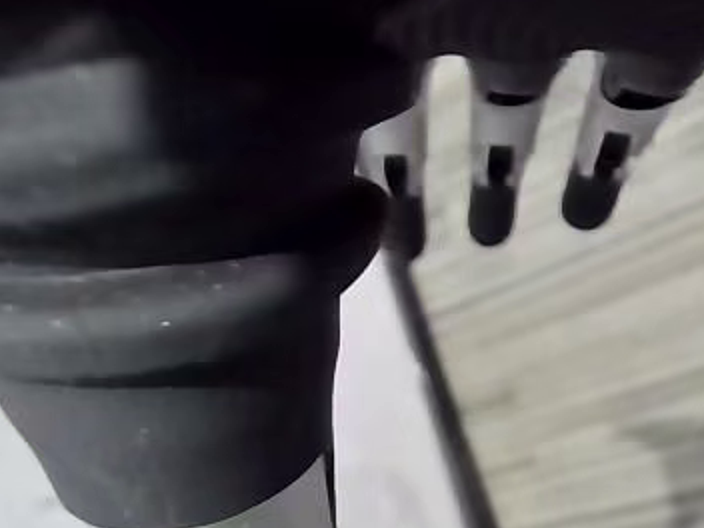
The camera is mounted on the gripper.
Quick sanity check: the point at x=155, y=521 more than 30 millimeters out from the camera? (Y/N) Y.
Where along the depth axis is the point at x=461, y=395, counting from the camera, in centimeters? 66.5 centimeters.
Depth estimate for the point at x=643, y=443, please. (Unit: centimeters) 55.0 centimeters.
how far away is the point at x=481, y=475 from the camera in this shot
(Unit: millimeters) 641 millimeters.
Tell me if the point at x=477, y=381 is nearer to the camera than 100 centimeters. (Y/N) Y.
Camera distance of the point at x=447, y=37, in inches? 3.3 inches.
